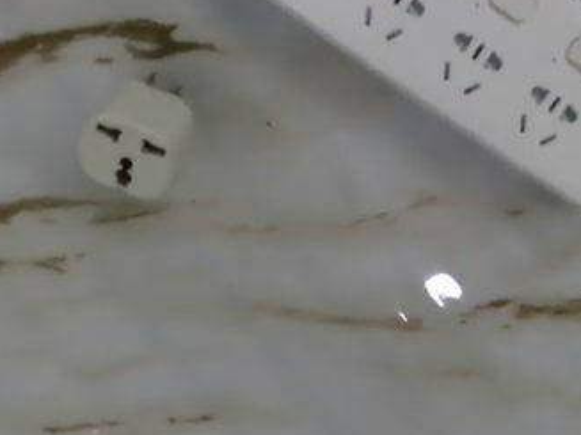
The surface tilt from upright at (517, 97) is 89 deg.
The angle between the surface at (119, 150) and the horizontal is 30 deg.
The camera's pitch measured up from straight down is 6 deg.
